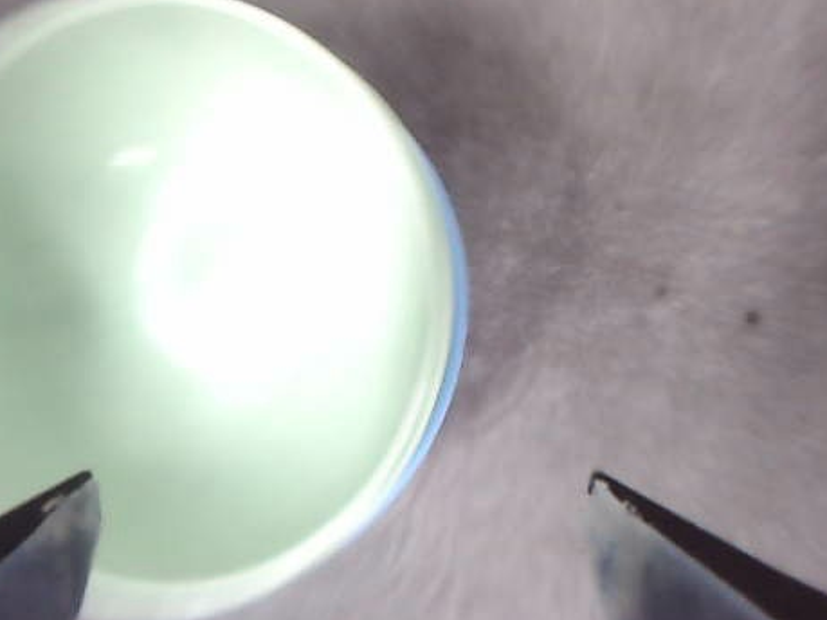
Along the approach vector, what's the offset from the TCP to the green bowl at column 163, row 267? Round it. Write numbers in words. thirteen centimetres
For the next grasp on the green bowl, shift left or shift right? left
